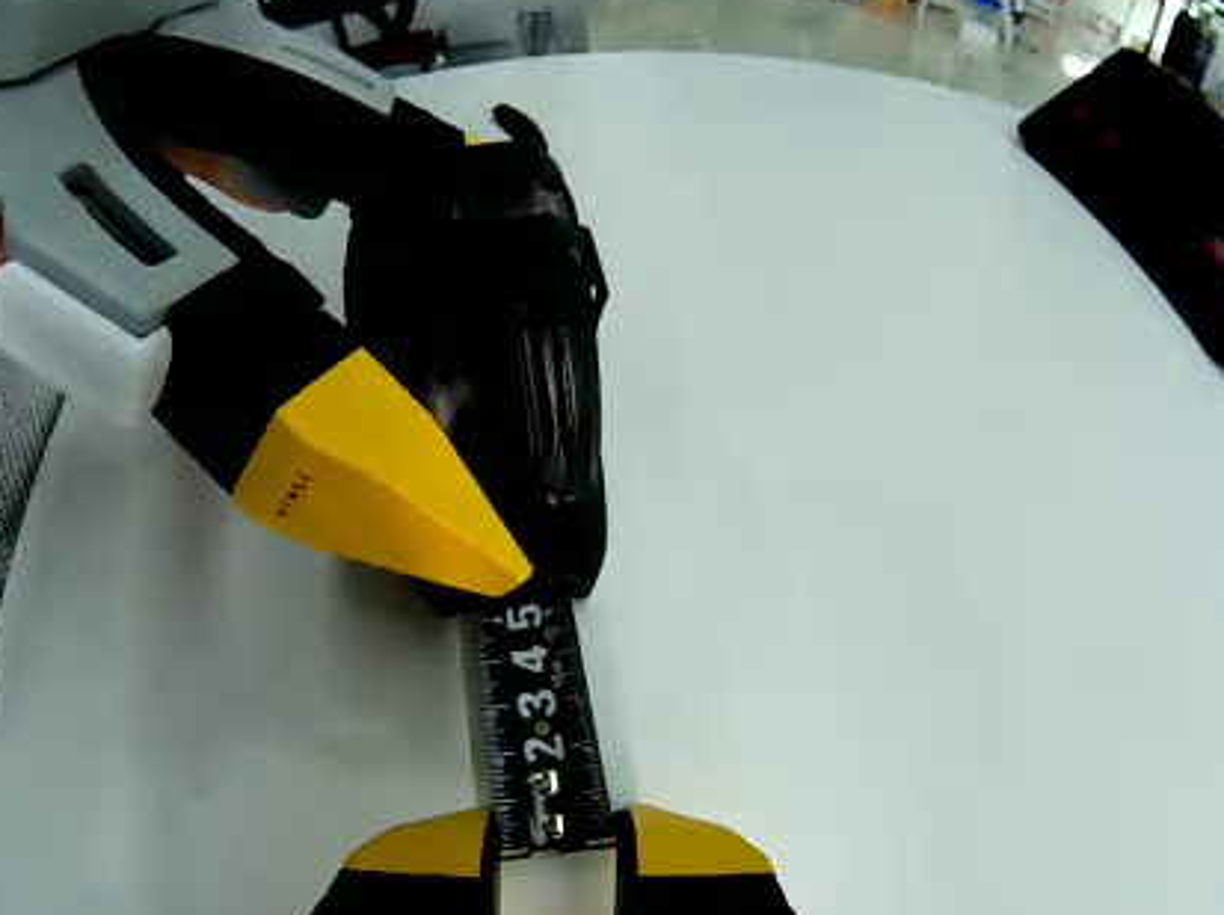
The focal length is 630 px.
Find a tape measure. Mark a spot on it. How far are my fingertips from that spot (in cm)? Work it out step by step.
Where the fingertips would meet: pixel (574, 785), depth ~ 12.5 cm
Tape measure: pixel (534, 729), depth ~ 11.5 cm
Ahead = object depth - fingertip depth = 11.5 - 12.5 = -1.0 cm
Right of the fingertips ~ -0.8 cm
Down from the fingertips ~ -1.7 cm
Total distance = sqrt(ahead**2 + right**2 + down**2) = sqrt((-1.0)**2 + (-0.8)**2 + (-1.7)**2) = 2.1 cm
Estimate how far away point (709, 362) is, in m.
0.19
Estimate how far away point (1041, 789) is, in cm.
11.8
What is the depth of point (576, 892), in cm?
12.1
